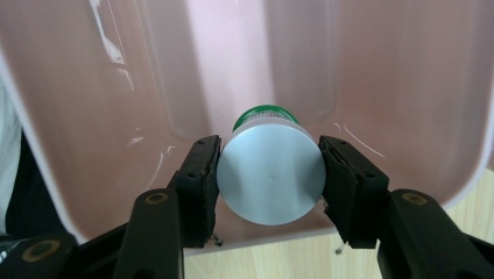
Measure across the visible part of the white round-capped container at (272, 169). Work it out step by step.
True size: about 3.4 cm
Edge pixels: (226, 145), (321, 192)
Apparent size = sqrt((321 - 226)^2 + (192 - 145)^2) = 106 px
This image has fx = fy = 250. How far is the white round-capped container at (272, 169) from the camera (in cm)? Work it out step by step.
Depth = focal length * true size / apparent size = 250 * 3.4 / 106 = 8.0 cm
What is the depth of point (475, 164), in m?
0.095
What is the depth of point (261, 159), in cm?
7.8
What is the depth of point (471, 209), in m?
0.258
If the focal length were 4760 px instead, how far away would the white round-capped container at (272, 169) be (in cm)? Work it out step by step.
Depth = focal length * true size / apparent size = 4760 * 3.4 / 106 = 152.7 cm
